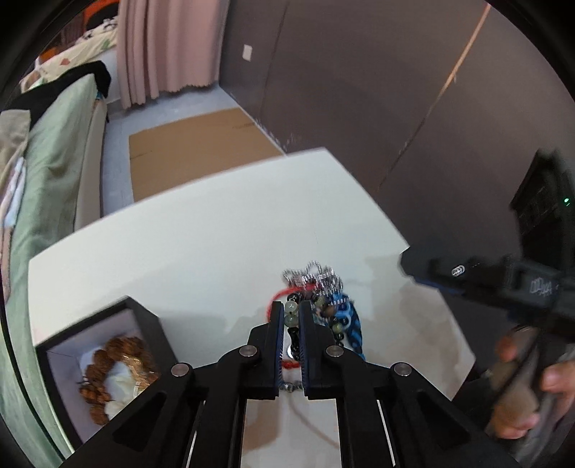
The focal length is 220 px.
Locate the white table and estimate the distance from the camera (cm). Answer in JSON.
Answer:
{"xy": [201, 245], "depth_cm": 19.0}

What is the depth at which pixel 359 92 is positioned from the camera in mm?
515

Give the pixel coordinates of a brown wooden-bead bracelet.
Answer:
[104,364]

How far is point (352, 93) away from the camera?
53.9 centimetres

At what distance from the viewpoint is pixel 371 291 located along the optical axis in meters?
0.204

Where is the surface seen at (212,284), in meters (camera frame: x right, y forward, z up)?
(-0.064, 0.177, -0.028)

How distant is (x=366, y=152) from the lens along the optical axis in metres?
0.609

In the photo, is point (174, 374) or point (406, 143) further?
point (406, 143)

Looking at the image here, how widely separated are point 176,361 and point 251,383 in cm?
10.3

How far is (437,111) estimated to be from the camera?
36.0 centimetres

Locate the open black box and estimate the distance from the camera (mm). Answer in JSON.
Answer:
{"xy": [144, 317], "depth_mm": 112}

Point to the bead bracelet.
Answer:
(292, 312)

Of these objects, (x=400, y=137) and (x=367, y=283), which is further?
(x=400, y=137)

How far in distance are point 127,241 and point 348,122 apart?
2.253ft

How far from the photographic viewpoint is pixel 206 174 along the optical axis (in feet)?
2.654

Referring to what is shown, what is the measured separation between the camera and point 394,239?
240mm

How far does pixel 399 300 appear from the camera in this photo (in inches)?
8.04

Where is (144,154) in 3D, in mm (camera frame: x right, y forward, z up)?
(-679, 801, 449)

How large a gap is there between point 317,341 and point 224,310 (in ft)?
0.336

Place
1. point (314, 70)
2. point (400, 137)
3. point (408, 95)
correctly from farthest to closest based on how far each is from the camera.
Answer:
point (314, 70) → point (400, 137) → point (408, 95)

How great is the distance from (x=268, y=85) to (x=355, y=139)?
56.8 cm
